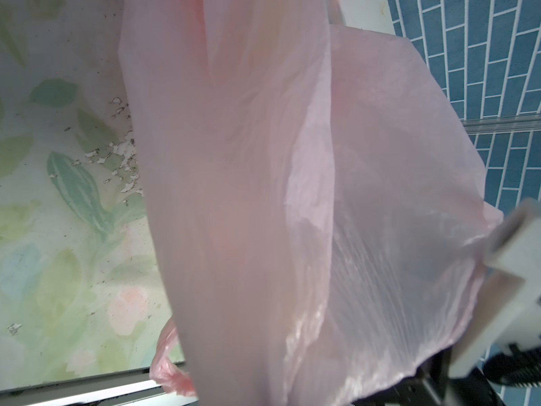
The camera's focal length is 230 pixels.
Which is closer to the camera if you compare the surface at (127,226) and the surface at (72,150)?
surface at (72,150)
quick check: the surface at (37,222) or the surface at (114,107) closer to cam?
surface at (37,222)
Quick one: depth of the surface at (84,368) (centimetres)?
18.8
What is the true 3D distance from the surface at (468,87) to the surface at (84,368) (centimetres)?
100.7
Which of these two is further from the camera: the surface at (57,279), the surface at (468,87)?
surface at (468,87)
